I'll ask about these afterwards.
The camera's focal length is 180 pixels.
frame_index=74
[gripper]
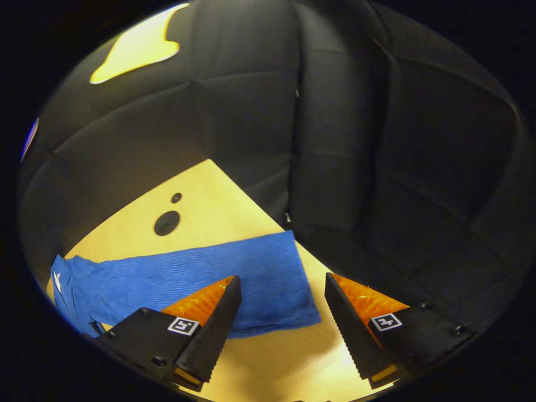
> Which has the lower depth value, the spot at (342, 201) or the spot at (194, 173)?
That's the spot at (194, 173).
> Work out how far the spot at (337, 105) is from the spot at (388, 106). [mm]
About 133 millimetres.
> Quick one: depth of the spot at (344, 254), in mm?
It's roughly 624 millimetres from the lens.
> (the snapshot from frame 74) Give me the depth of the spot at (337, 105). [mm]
The spot at (337, 105) sits about 374 millimetres away.
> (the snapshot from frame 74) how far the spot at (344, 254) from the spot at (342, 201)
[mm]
Somewhere around 247 millimetres.
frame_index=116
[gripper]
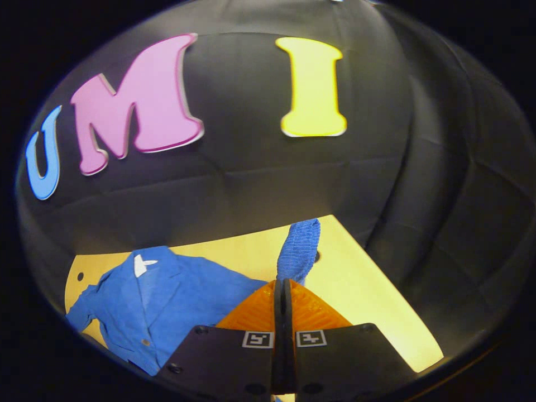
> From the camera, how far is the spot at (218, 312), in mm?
I'd estimate 282 millimetres.
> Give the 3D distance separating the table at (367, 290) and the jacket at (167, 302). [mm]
Straight line: 433 millimetres.
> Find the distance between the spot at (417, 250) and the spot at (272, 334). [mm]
Looks like 776 millimetres.
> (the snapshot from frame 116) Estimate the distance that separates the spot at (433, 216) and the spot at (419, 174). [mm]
Approximately 184 millimetres.
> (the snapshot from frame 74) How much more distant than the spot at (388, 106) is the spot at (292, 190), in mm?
Approximately 365 millimetres.
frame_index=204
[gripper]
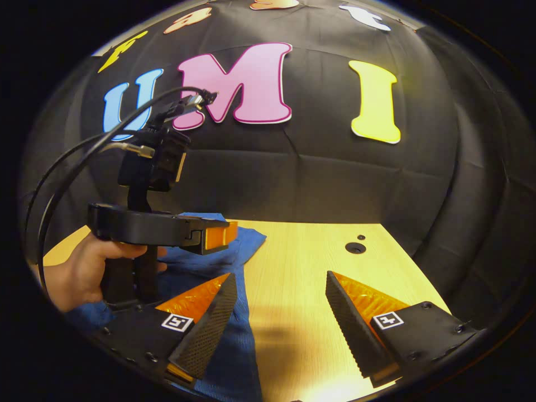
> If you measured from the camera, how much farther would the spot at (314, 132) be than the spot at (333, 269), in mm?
Estimated 102 millimetres.
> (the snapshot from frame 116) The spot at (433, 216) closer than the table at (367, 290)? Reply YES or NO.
NO
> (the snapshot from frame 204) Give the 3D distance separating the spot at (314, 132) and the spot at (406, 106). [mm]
~306 millimetres
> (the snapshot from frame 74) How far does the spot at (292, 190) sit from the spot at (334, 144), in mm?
They're about 262 millimetres apart.
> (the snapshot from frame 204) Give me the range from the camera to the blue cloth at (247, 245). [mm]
Maybe 388 millimetres.
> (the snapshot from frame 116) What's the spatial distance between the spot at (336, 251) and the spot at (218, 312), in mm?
~315 millimetres
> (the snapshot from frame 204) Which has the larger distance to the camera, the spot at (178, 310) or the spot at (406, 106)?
The spot at (406, 106) is the farther one.
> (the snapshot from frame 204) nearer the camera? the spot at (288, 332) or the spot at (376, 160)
Looks like the spot at (288, 332).
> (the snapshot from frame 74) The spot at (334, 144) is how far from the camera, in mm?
454 millimetres from the camera.
